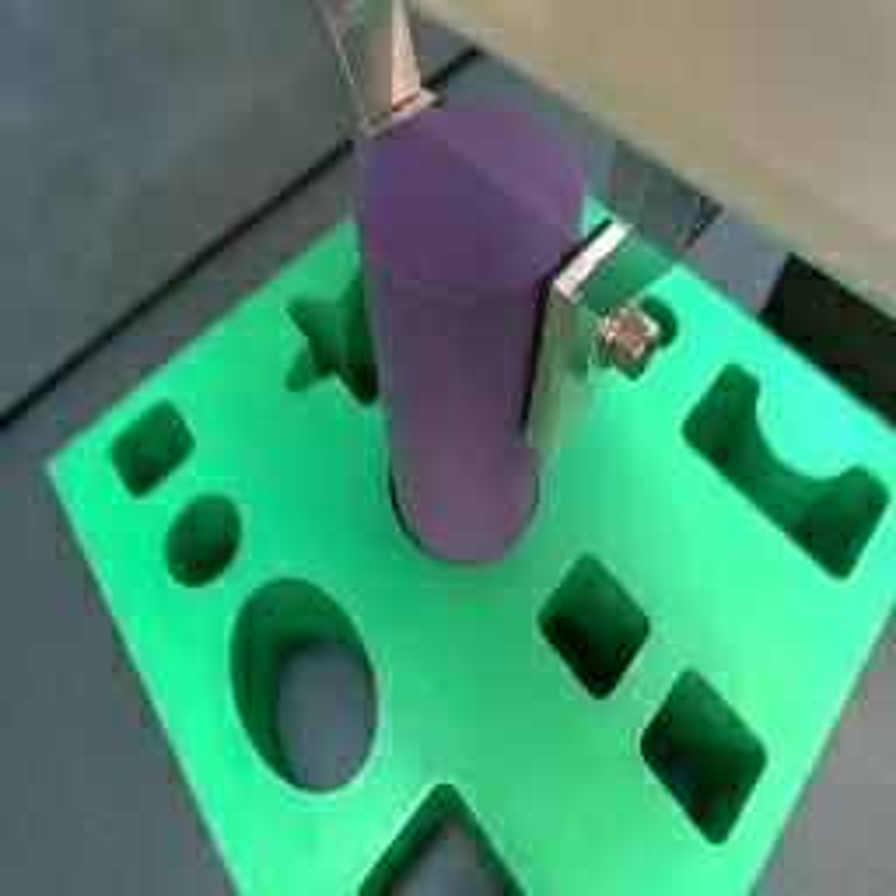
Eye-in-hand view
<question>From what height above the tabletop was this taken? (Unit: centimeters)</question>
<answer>about 21.4 centimetres</answer>
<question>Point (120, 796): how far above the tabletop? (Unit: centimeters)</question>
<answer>about 0.0 centimetres</answer>
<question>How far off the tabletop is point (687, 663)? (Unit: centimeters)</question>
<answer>about 4.9 centimetres</answer>
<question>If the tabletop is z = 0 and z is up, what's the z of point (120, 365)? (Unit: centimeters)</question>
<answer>about 0.0 centimetres</answer>
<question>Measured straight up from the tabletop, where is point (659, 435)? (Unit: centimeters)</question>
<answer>about 4.8 centimetres</answer>
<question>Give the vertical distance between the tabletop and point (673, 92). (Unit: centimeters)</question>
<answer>about 17.7 centimetres</answer>
